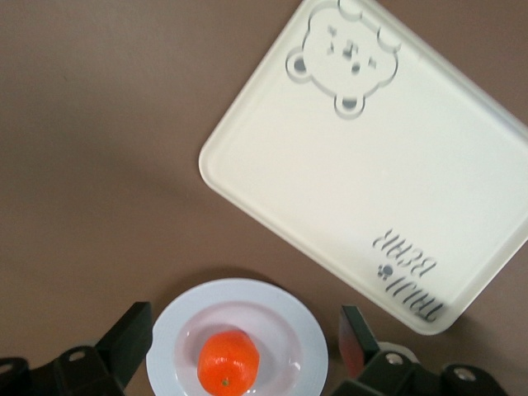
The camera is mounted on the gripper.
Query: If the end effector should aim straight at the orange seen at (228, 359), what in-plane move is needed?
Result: Left 1.4 inches, then down 5.4 inches
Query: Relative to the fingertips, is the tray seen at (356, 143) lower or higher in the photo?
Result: Higher
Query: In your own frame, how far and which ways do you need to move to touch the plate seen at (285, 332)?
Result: Right 1.3 inches, then down 4.8 inches, then forward 8.9 inches
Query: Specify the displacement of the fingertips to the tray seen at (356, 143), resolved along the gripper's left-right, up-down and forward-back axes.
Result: Right 4.5 inches, then up 4.3 inches, then forward 8.5 inches
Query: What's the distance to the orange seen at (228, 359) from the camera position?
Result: Approximately 14.4 inches
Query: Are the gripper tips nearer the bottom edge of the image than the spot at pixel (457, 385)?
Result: No
